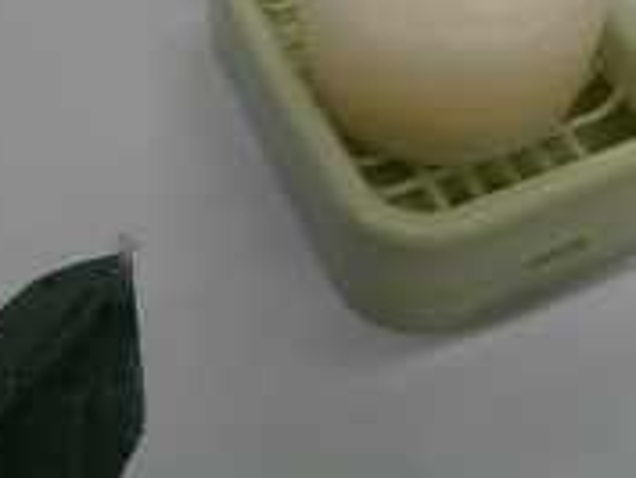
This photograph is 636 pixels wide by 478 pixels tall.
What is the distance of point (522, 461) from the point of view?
0.150 metres

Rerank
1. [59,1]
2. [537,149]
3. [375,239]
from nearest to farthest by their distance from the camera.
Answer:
[375,239]
[537,149]
[59,1]

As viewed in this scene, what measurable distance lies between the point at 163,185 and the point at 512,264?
0.089 metres

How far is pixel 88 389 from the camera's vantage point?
0.282ft

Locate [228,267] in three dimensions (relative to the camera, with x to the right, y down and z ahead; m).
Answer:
(-0.020, 0.007, 0.181)

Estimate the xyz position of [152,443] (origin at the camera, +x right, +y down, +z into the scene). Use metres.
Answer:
(-0.033, 0.041, 0.158)

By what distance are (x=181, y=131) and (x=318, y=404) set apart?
0.279 feet

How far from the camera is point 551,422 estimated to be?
0.154 metres

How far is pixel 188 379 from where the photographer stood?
0.166 meters

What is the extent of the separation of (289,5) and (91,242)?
80mm

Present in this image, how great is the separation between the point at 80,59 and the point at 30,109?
0.070ft

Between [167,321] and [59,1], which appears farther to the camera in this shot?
[59,1]

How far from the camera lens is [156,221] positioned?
0.190 metres

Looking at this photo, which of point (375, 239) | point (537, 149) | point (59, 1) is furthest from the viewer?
point (59, 1)

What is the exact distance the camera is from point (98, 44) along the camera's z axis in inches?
8.97

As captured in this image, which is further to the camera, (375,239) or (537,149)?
(537,149)

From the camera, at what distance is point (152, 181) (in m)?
0.197

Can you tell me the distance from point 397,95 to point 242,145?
5.9cm

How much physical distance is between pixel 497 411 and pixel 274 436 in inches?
1.79

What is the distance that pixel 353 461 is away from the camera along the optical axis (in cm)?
15.3

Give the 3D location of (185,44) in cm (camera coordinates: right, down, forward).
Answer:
(-3.7, -5.5, 22.5)

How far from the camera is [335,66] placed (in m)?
0.160
